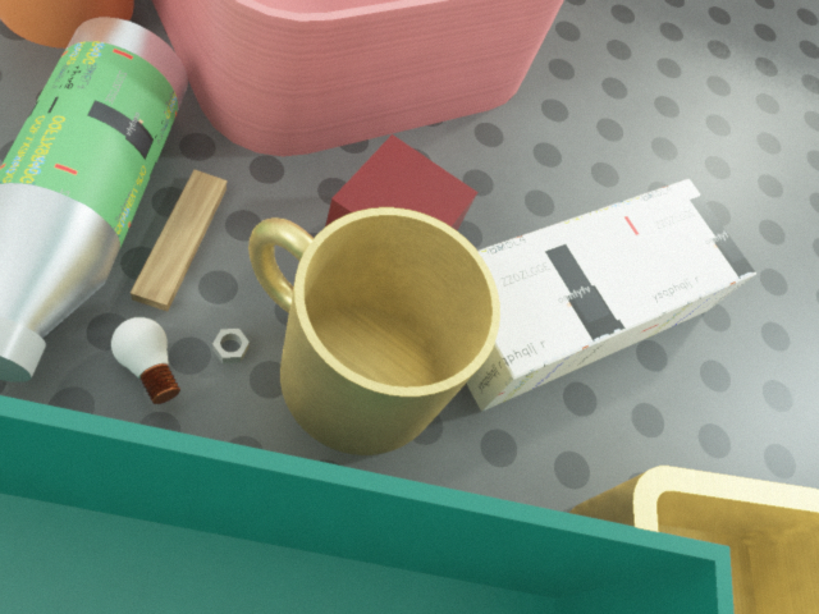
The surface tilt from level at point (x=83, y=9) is 87°.
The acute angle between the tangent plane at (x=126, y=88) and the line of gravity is 64°.
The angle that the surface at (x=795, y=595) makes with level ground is 90°.
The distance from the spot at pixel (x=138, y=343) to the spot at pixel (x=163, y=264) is 1.8 in.
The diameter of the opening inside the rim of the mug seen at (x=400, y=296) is 2.6 in.
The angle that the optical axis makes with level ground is 60°.
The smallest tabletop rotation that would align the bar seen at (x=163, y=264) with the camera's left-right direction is 76°.
